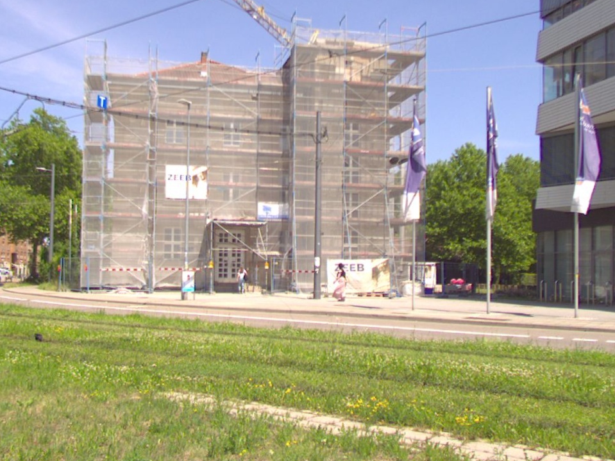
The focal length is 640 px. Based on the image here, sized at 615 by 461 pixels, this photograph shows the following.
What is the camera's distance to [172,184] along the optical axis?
3726 centimetres

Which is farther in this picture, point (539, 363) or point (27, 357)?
point (539, 363)

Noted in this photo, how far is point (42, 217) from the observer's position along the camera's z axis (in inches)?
2292

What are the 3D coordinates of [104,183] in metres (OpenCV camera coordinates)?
(-11.82, -2.68, 36.26)

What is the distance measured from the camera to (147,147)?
3695 cm

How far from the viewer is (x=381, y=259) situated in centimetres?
4045

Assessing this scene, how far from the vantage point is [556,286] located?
36.2 m

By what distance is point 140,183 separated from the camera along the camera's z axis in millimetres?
36763

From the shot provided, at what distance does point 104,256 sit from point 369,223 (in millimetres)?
15734

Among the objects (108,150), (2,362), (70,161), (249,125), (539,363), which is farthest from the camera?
(70,161)

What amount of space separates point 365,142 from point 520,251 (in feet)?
92.8

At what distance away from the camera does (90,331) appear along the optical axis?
14.0 m

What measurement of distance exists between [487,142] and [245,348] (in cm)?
1301

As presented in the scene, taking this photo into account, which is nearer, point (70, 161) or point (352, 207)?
point (352, 207)

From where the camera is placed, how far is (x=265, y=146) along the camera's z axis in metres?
40.5

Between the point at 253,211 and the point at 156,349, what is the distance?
2753 cm

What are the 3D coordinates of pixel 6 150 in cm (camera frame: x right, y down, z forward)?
(-3124, -808, 6403)

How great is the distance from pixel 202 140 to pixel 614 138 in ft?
72.9

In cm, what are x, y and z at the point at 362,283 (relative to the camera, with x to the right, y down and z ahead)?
(284, 272, 3407)

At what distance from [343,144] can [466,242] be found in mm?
28682

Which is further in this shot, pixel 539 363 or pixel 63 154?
pixel 63 154

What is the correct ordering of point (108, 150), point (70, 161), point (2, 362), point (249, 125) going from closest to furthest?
point (2, 362) < point (108, 150) < point (249, 125) < point (70, 161)

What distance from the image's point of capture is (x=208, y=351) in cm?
1070
